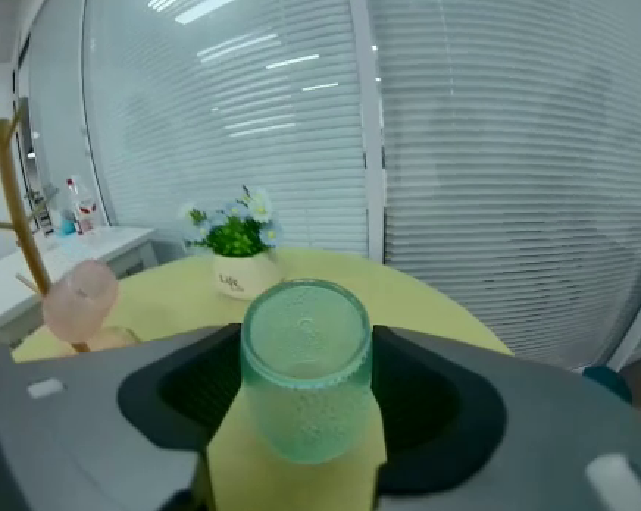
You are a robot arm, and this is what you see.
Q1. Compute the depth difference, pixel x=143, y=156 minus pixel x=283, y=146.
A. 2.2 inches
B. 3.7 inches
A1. B. 3.7 inches

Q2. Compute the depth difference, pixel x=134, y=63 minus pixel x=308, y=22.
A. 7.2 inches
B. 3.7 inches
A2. B. 3.7 inches

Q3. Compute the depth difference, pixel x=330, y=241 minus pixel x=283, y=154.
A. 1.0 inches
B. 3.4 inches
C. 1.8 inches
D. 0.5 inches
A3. B. 3.4 inches

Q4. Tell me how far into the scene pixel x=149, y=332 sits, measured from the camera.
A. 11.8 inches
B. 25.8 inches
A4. A. 11.8 inches

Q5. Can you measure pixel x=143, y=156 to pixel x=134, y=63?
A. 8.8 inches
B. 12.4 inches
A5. B. 12.4 inches

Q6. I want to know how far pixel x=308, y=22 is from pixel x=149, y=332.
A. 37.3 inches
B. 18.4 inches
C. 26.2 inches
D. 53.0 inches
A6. C. 26.2 inches

